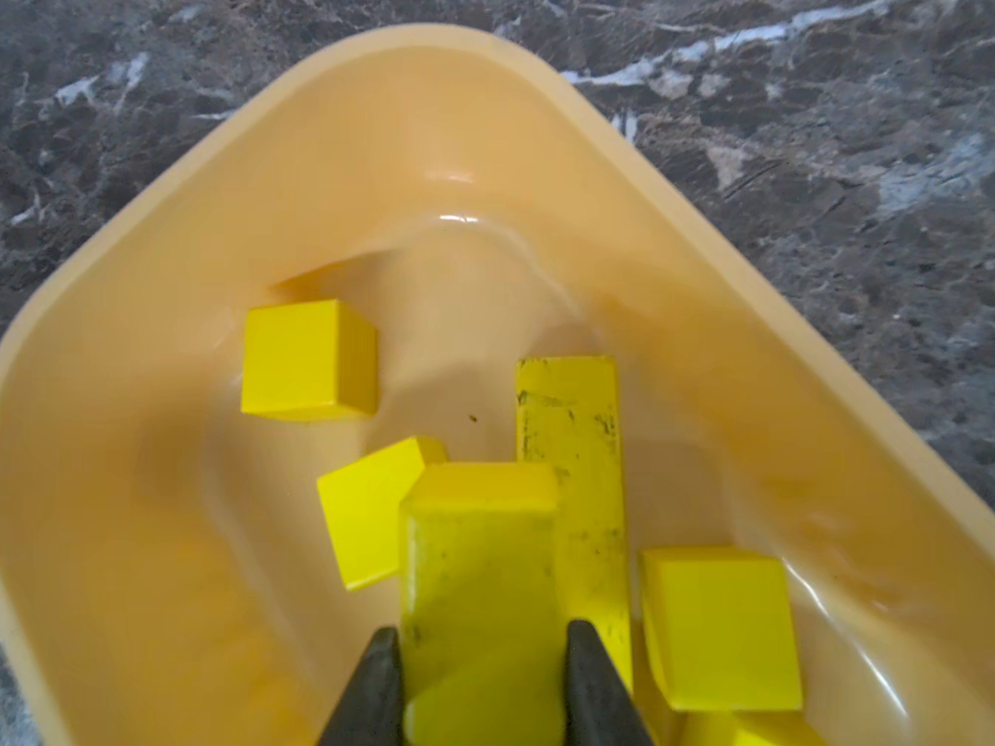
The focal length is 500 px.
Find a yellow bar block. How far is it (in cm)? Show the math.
Pixel: (482, 622)
Edge pixels: (401, 639), (564, 639)
Apparent size = 564 − 401 = 163 px
Physical size ≈ 2.7 cm
Depth = focal length × physical size ÷ apparent size = 500 × 2.7 ÷ 163 = 8.3 cm
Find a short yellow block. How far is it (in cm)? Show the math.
Pixel: (310, 344)
Edge pixels: (244, 362), (376, 359)
Apparent size = √((376 − 244)² + (362 − 359)²) = 132 px
Physical size ≈ 3.8 cm
Depth = focal length × physical size ÷ apparent size = 500 × 3.8 ÷ 132 = 14.4 cm
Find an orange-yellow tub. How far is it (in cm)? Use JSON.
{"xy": [418, 181], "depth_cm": 15.8}
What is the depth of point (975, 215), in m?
0.157
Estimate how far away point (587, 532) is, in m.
0.137
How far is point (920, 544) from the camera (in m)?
0.097
